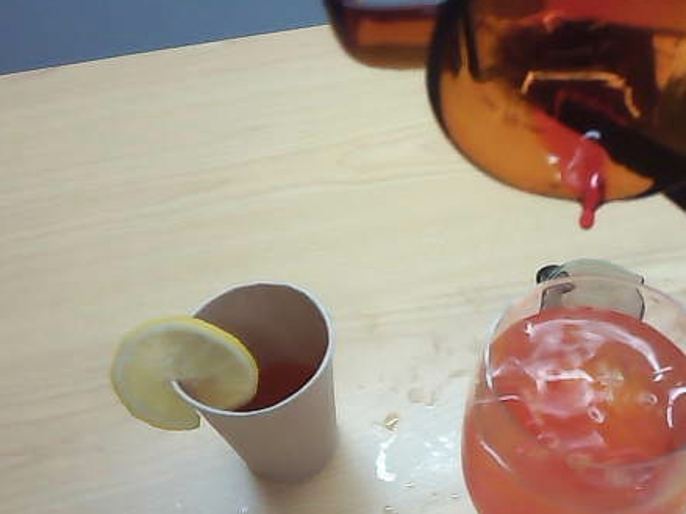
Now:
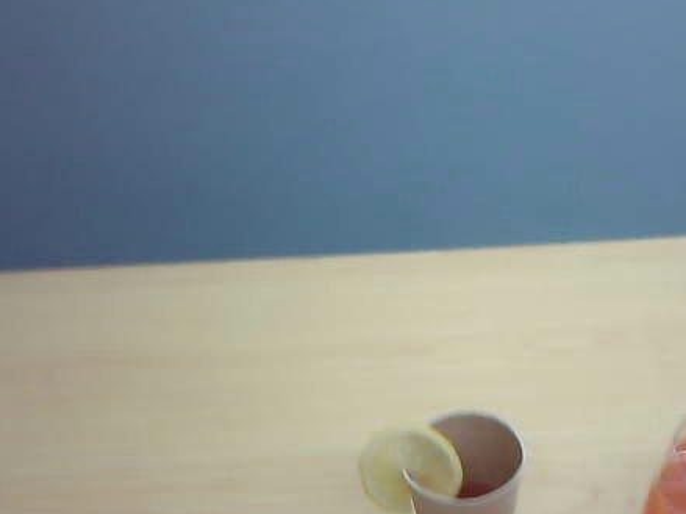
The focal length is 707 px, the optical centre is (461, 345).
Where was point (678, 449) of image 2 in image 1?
[498, 348]
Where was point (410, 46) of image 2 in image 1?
out of view
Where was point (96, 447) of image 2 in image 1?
out of view
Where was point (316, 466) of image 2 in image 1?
[89, 360]
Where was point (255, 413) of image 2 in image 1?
out of view
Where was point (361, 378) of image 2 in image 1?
[136, 234]
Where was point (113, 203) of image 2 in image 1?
out of view
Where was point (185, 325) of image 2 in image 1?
out of view
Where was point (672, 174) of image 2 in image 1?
out of view
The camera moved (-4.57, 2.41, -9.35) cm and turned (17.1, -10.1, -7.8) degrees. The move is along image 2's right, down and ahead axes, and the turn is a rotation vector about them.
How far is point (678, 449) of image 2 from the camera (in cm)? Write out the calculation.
In image 1: (498, 348)
Lens distortion: small
Without the rotation = (498, 348) rotated by (-17.1, 10.1, 7.8) degrees = (615, 583)
Shift in y = 583 − 449 = 134 px
Pixels from centre = 583 − 345 = 238 px
Depth = (focal length × move down − pixels from centre × move ahead) / shift = (707 × 2.41 − 238 × (-9.35)) / 134 = (1703.87 − (-2225.3)) / 134 = 3929.17 / 134 = 29.3 cm
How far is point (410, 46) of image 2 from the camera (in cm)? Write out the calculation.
In image 1: out of view, so can't triangulate
Depth ≈ 67.6 cm
